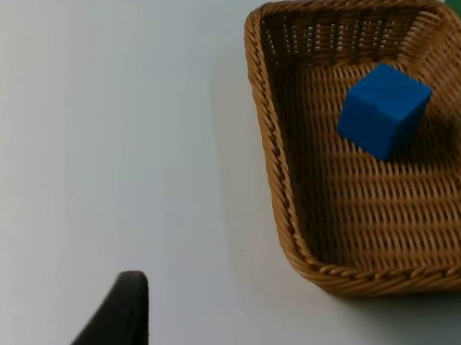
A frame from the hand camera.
### Judging by the image, how wide do you think the blue cube is?
[A] 3.8 centimetres
[B] 20.2 centimetres
[C] 6.6 centimetres
[D] 11.6 centimetres
[C] 6.6 centimetres

### Estimate the distance from the camera to the basket.
[A] 89.7 centimetres
[B] 44.8 centimetres
[B] 44.8 centimetres

### How far into the scene is the blue cube, counting from the camera?
[A] 25.3 centimetres
[B] 45.8 centimetres
[C] 82.7 centimetres
[B] 45.8 centimetres

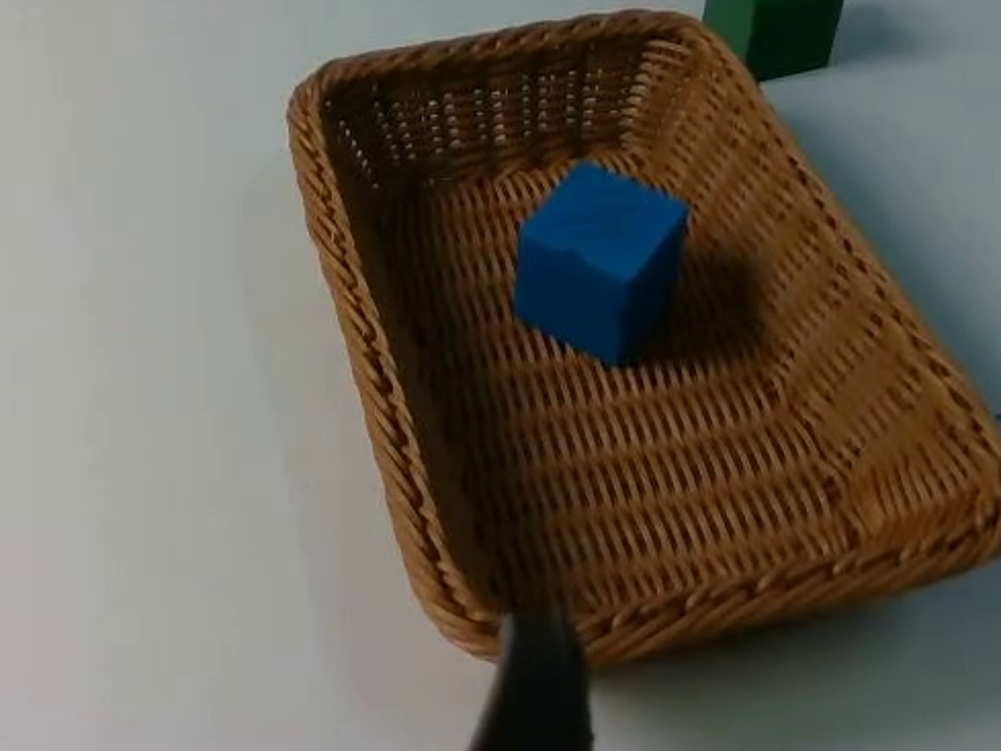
### Judging by the image, how wide do you think the basket is?
[A] 55.5 centimetres
[B] 33.0 centimetres
[C] 93.1 centimetres
[D] 19.7 centimetres
[D] 19.7 centimetres

### Estimate the distance from the camera to the blue cube.
[A] 47.4 centimetres
[B] 19.8 centimetres
[C] 73.4 centimetres
[D] 30.6 centimetres
[A] 47.4 centimetres

### How far into the scene is the basket, counting from the camera?
[A] 21.3 centimetres
[B] 4.7 centimetres
[C] 10.0 centimetres
[D] 45.3 centimetres
[D] 45.3 centimetres

